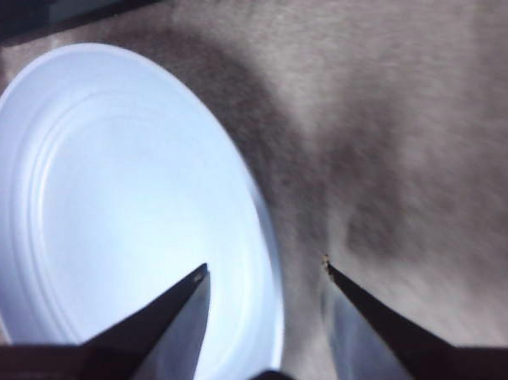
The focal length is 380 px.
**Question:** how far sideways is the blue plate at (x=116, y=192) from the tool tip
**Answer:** Left by 8.0 centimetres.

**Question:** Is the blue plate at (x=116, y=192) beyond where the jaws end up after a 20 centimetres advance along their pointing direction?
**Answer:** No.

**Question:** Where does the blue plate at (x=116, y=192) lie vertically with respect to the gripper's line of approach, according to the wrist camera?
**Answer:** Up by 0.3 centimetres.

